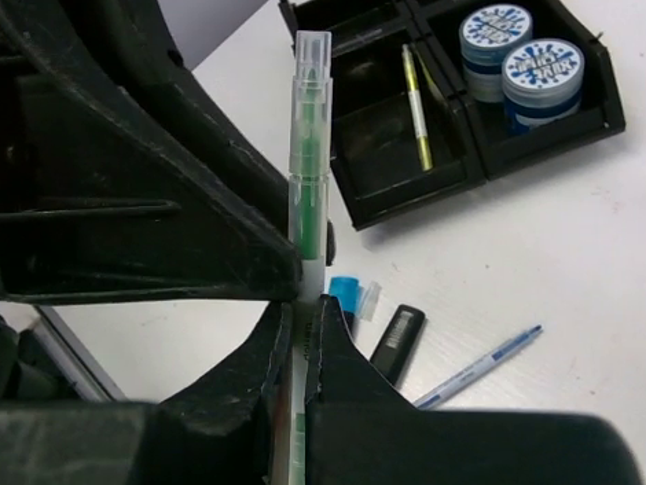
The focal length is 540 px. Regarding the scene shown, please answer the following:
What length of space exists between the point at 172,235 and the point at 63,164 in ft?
0.12

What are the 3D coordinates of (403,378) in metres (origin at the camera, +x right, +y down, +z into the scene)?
(0.062, 0.105, 0.416)

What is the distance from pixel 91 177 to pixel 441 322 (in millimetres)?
336

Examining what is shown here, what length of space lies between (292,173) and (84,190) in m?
0.06

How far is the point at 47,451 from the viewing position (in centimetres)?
3.2

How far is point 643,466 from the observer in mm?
335

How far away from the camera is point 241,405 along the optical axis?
0.241ft

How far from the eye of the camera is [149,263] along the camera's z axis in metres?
0.15

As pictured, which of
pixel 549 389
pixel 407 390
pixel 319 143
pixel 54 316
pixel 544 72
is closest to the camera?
pixel 319 143

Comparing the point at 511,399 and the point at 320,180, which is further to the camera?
the point at 511,399

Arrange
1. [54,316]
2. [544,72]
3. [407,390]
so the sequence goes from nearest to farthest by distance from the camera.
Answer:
[407,390], [544,72], [54,316]

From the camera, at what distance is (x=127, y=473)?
33 millimetres

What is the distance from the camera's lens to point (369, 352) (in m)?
0.44

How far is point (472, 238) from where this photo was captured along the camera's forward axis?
0.46 meters

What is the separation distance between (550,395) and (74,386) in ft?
1.35

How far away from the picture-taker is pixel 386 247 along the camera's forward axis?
0.48 meters

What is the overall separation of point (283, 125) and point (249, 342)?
0.53 metres

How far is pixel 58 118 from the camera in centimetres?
14.0

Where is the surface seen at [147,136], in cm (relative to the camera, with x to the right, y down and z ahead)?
(-4.4, -2.6, 13.4)

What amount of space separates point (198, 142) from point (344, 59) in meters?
0.41

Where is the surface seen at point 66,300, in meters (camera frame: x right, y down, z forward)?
(-0.069, 0.016, 0.146)

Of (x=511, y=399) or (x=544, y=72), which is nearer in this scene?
(x=511, y=399)
